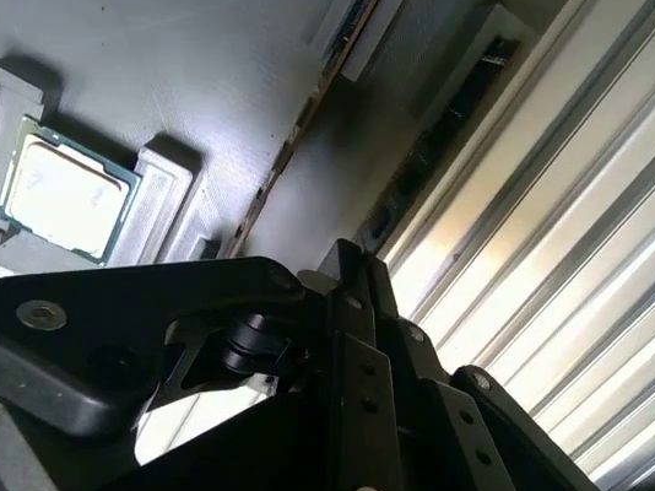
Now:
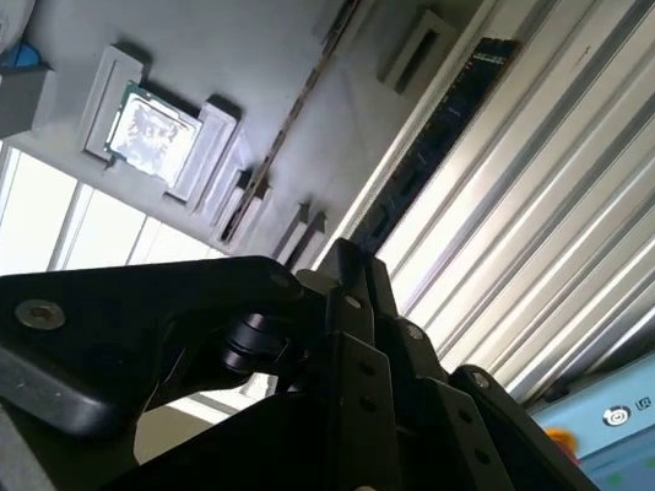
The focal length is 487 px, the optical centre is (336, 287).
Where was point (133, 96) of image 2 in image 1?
[31, 139]
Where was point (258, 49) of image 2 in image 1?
[223, 66]
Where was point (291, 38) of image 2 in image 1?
[274, 50]
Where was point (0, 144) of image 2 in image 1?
out of view
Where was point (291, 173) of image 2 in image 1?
[277, 244]
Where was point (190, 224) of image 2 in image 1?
hidden
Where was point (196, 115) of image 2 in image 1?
[132, 167]
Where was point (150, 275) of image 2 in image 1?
on the gripper
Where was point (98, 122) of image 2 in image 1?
out of view
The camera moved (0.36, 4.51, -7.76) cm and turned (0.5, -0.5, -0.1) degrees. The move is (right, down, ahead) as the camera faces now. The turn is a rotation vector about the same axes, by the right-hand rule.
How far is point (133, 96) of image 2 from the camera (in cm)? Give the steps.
In image 1: (31, 139)
Lens distortion: small
Without the rotation = (31, 139) rotated by (-0.5, 0.5, 0.1) degrees = (38, 144)
Shift in x = 38 - 133 = -95 px
Pixels from centre = 38 - 336 = -298 px
Depth = (focal length × move right - pixels from centre × move ahead) / shift = (487 × 0.36 - (-298) × (-7.76)) / (-95) = (175.32 - 2312.48) / (-95) = -2137.16 / (-95) = 22.5 cm
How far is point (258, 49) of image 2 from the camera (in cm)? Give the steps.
In image 1: (223, 66)
Lens distortion: small
Without the rotation = (223, 66) rotated by (-0.5, 0.5, 0.1) degrees = (228, 71)
Shift in x = 228 - 258 = -30 px
Pixels from centre = 228 - 336 = -108 px
Depth = (focal length × move right - pixels from centre × move ahead) / shift = (487 × 0.36 - (-108) × (-7.76)) / (-30) = (175.32 - 838.08) / (-30) = -662.76 / (-30) = 22.1 cm
